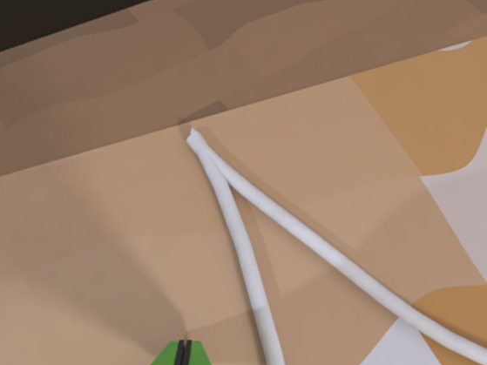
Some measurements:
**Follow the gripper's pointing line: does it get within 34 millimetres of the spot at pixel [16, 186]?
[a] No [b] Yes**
a

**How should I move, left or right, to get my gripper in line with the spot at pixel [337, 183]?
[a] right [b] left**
a

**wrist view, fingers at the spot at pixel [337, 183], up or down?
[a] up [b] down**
a

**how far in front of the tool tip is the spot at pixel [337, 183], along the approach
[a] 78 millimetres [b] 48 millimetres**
b

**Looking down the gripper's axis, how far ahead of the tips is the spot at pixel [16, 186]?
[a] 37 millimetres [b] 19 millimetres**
b

